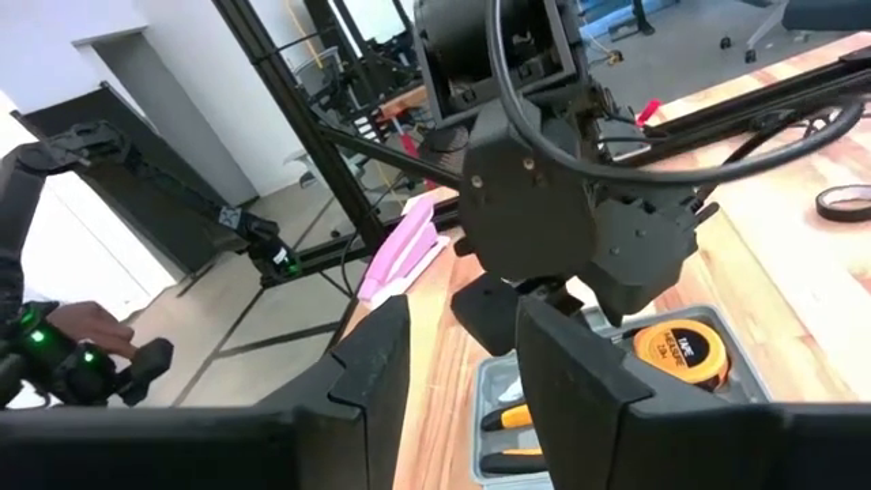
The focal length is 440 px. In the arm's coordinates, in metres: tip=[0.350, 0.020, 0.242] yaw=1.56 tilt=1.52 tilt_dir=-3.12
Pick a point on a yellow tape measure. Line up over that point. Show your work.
Yellow tape measure: at (678, 345)
Where the gripper would land: below the picture
Gap right in the picture ≈ 0.094 m
Gap up in the picture ≈ 0.173 m
Picture right, in the arm's axes = (cos(yaw), sin(yaw)) = (cos(1.56), sin(1.56)) = (0.011, 1.000)
Picture up, in the arm's axes = (-sin(yaw), cos(yaw)) = (-1.000, 0.011)
Move = gap right × picture right + gap up × picture up = 0.094 × (0.011, 1.000) + 0.173 × (-1.000, 0.011) = (-0.172, 0.096) m
New position = tip + move = (0.350, 0.020) + (-0.172, 0.096) = (0.178, 0.116) m
Length of the move = √((-0.172)² + 0.096²) = 0.197 m
Already lined up (within 0.02 m)? 0.197 ≥ 0.02, so no
